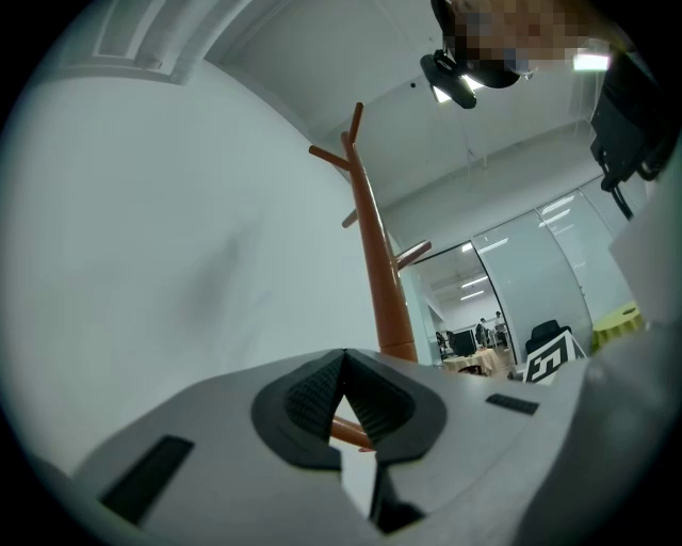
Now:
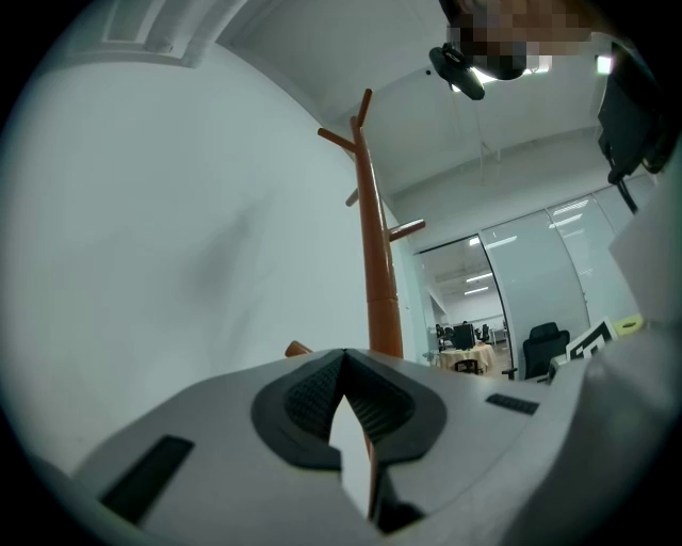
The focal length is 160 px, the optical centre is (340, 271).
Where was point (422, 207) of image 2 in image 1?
[411, 219]
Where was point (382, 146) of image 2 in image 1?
[370, 161]
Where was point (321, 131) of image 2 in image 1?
[312, 149]
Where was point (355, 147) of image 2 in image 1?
[349, 164]
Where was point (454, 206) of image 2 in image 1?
[444, 214]
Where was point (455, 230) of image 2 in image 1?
[447, 238]
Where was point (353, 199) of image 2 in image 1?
[350, 220]
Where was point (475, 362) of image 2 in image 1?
[479, 367]
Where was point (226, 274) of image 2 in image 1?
[218, 307]
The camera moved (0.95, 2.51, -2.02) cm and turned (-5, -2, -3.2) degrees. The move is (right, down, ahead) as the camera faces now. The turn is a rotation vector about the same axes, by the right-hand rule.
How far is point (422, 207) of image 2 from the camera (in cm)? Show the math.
In image 1: (411, 219)
Lens distortion: too large to triangulate
Depth ≈ 234.3 cm
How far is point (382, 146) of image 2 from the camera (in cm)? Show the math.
In image 1: (370, 161)
Lens distortion: too large to triangulate
Depth ≈ 170.5 cm
